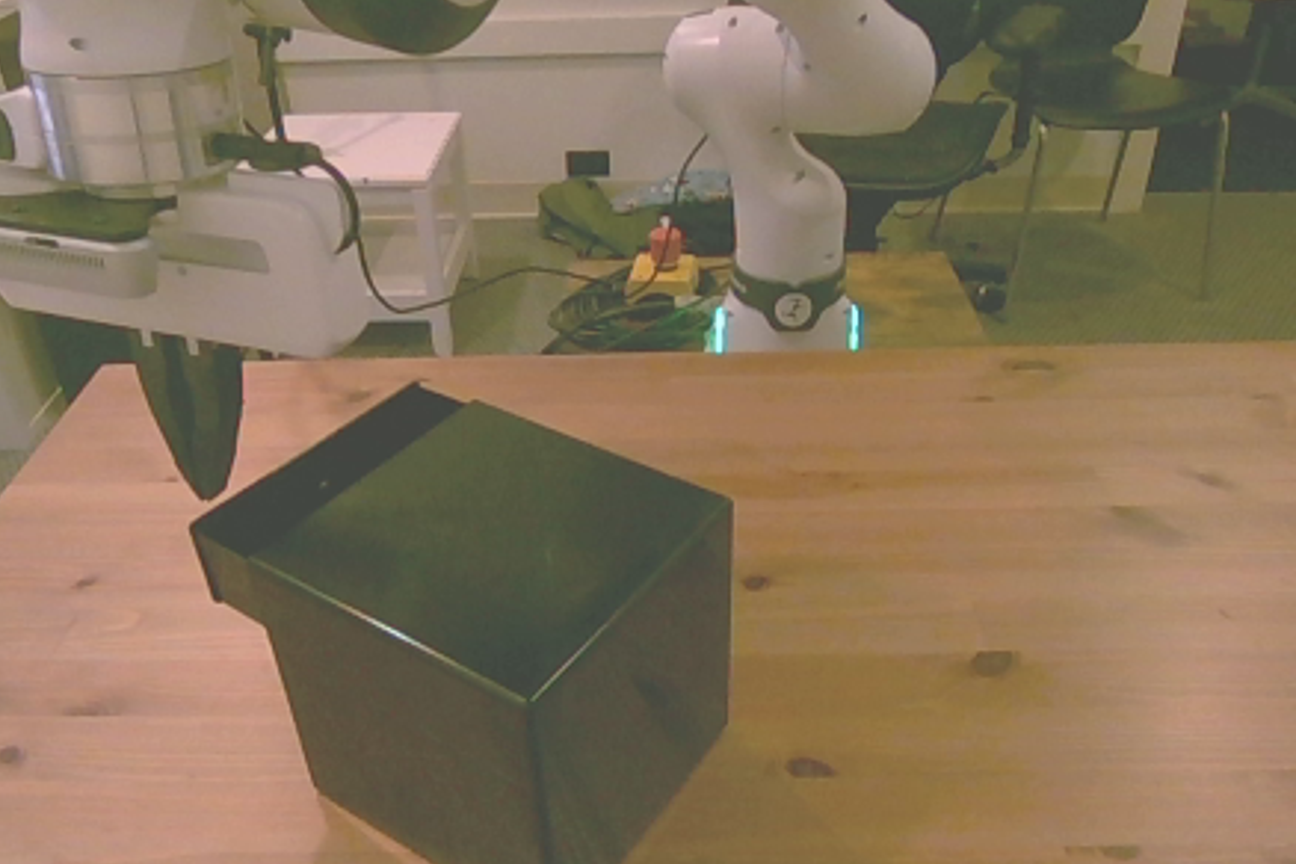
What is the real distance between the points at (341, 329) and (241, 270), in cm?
5.1
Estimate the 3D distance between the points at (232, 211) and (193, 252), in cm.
3.6
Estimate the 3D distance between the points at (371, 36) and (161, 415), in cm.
22.3
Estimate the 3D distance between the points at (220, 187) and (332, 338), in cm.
8.0
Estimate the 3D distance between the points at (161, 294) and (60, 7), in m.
0.13
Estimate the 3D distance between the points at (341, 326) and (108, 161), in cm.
11.7
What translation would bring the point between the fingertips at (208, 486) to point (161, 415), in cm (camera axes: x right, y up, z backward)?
-1.4, 3.7, 2.7
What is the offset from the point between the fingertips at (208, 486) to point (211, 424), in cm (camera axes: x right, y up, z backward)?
1.3, 3.2, 3.3
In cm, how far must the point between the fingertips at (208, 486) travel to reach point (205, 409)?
5.7
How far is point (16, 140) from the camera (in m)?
0.51
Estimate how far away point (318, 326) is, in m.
0.51
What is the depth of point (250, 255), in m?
0.51
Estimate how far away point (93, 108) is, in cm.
47.4
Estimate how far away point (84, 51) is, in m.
0.47
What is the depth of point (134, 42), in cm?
46.8
